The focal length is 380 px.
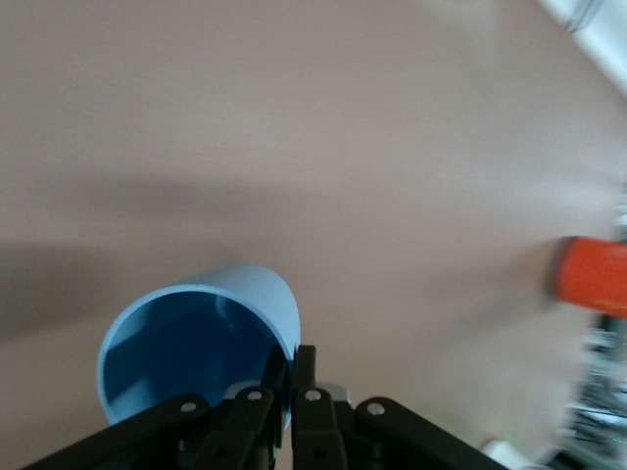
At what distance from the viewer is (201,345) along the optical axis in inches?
8.55

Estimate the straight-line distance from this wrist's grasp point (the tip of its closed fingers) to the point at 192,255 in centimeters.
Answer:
22.0

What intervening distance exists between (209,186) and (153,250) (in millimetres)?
75

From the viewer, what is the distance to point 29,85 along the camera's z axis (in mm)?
255

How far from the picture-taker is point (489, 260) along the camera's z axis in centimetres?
72.5

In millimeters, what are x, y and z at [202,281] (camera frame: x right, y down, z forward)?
(-47, 17, 156)

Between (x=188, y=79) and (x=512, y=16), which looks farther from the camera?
(x=512, y=16)

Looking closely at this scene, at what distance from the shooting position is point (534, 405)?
108.3 centimetres

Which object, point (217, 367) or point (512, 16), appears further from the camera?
point (512, 16)

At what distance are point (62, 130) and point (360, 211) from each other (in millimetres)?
318

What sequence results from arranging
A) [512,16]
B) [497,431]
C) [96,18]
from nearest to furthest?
[96,18], [512,16], [497,431]

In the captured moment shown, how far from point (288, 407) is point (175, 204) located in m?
0.237

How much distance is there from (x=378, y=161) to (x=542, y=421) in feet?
3.726

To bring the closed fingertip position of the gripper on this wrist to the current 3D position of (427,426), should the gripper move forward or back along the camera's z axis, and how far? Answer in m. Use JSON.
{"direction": "back", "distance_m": 0.061}

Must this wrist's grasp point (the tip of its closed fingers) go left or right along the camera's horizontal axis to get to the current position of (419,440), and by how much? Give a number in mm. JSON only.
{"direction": "right", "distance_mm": 37}

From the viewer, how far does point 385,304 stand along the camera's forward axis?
1.799 ft

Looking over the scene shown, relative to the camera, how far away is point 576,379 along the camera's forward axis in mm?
1319

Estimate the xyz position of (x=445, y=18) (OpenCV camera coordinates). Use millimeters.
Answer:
(172, -296, 504)

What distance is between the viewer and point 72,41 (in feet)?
0.869

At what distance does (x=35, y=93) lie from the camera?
25.8cm

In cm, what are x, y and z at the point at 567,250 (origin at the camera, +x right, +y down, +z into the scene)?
(63.5, 2.8, 95.2)

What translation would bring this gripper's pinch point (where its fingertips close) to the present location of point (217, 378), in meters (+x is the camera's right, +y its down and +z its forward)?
(-0.046, 0.016, 0.049)

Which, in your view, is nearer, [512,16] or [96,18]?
[96,18]

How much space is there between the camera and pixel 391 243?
0.529m

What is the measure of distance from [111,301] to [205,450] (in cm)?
27.1

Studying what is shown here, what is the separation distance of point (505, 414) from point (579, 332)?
49.6 cm

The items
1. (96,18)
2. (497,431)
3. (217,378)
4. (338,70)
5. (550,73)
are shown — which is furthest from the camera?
(497,431)
